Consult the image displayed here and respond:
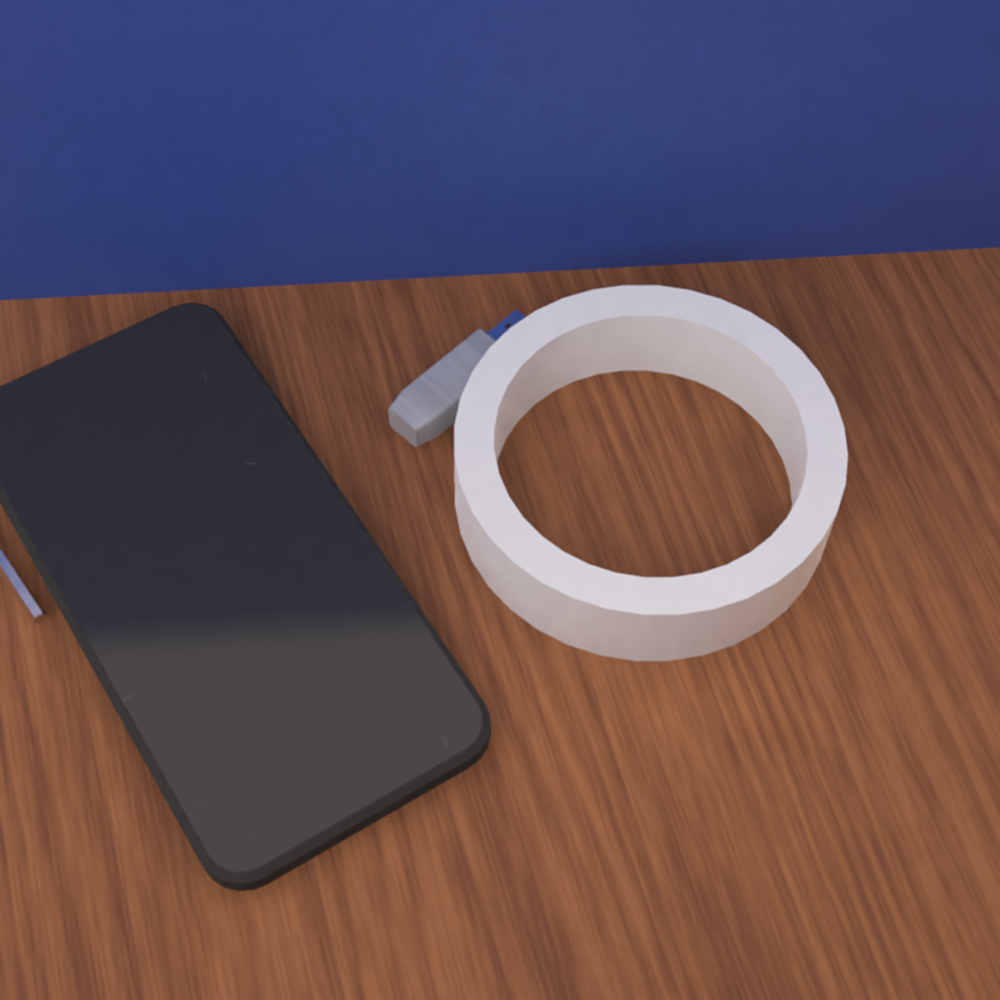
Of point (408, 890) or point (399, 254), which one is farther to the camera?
point (399, 254)

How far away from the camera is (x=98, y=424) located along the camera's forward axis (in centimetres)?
43.8

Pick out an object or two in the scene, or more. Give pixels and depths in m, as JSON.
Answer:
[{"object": "plug", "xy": [442, 387], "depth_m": 0.442}, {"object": "phone", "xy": [229, 597], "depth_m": 0.413}]

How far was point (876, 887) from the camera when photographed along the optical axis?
1.267ft

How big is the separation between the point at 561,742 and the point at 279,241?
0.154 meters

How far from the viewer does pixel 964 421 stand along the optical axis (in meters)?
0.452

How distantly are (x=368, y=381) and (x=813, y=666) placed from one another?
0.137 m

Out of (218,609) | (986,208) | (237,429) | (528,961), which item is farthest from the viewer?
(986,208)

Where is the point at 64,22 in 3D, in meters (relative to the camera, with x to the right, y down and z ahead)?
(-0.097, -0.107, 0.387)

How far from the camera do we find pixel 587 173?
0.443m

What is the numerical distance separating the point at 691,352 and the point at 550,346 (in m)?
0.039

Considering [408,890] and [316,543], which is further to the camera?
[316,543]

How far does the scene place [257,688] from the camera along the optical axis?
400 mm

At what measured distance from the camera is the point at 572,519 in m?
0.435

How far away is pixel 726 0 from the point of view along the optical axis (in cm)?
39.7

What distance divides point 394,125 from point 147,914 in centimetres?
19.5

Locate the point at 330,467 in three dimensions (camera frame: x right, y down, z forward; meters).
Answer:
(-0.043, -0.008, 0.442)

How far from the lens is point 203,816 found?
0.384 meters
